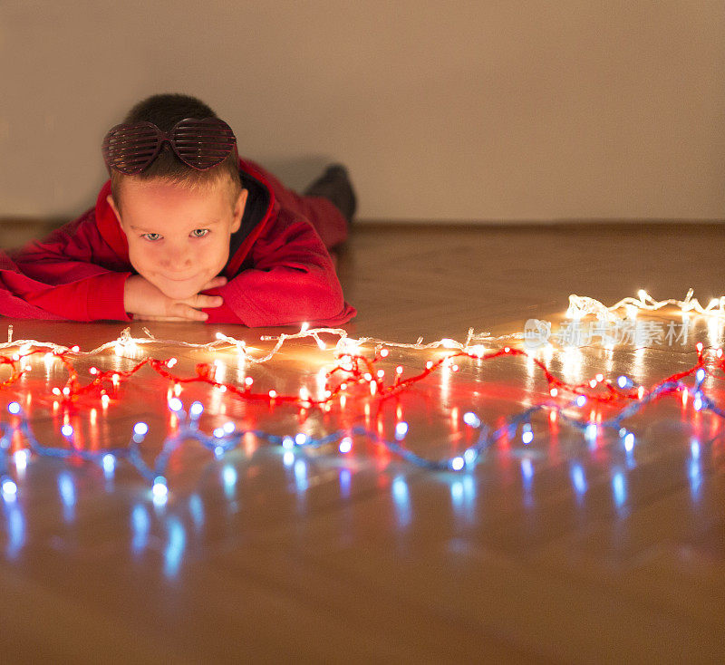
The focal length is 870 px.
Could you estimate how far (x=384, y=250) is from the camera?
216 cm

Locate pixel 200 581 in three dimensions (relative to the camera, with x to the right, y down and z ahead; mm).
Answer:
(-106, 164, 572)

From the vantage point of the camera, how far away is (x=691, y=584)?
1.84 feet

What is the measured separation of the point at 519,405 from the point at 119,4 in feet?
6.87

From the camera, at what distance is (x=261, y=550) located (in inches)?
24.1

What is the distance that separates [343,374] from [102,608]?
1.80 feet

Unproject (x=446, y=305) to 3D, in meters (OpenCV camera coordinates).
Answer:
(0.14, -0.05, 1.47)

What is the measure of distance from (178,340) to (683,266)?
43.7 inches

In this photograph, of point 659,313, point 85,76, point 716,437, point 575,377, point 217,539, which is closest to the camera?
point 217,539

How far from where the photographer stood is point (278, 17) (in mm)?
2541

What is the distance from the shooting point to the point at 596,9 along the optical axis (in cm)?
242

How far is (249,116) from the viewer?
2.62 m

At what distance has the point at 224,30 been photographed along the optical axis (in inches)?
100

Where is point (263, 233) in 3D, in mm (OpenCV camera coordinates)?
(-168, -168, 1471)

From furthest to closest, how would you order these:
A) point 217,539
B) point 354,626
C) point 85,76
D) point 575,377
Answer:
1. point 85,76
2. point 575,377
3. point 217,539
4. point 354,626

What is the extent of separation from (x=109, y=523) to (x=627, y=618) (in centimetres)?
38

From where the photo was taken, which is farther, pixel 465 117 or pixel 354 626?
pixel 465 117

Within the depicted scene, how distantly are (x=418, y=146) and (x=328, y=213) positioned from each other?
1.69 ft

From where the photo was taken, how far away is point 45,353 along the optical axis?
3.81 ft

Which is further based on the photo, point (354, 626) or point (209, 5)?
point (209, 5)

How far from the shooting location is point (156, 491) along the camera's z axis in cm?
71

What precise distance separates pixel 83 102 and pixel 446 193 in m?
1.08

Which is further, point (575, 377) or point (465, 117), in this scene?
point (465, 117)
